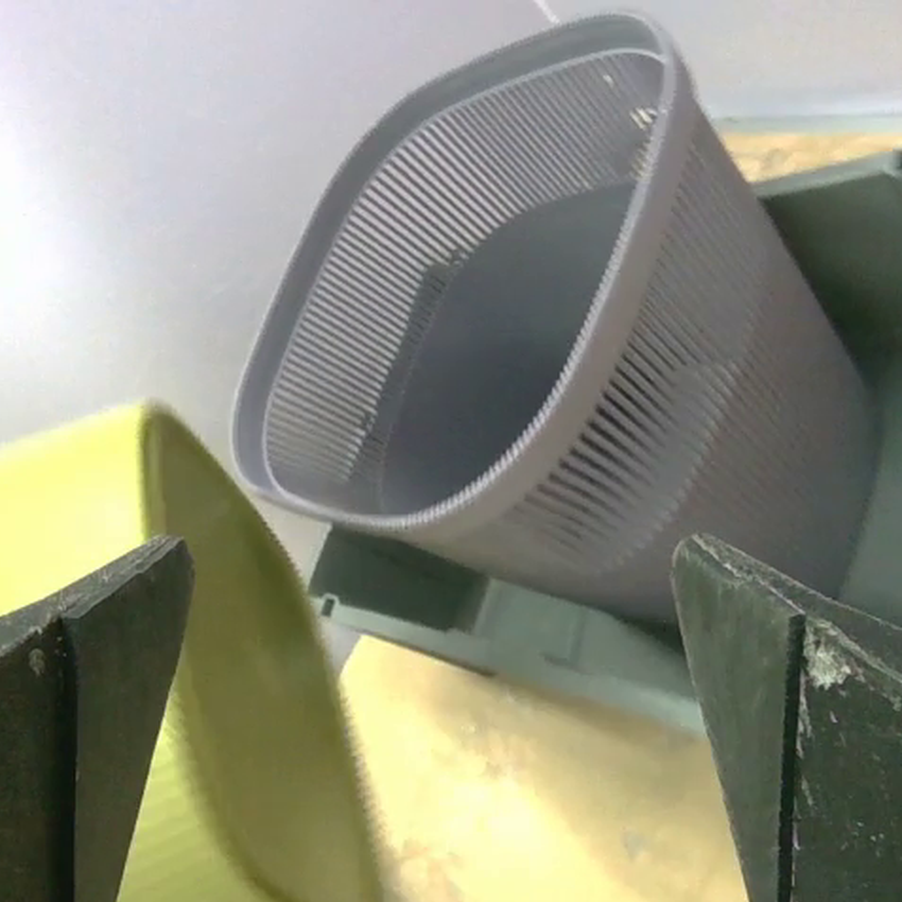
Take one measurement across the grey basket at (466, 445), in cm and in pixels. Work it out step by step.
True span: about 33.4 cm
Edges: (313, 213), (867, 395)
Span in the image = sqrt((867 - 313)^2 + (395 - 213)^2) = 583 px
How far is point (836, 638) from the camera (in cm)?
9.4
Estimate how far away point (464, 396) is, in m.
0.52
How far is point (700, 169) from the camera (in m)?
0.32
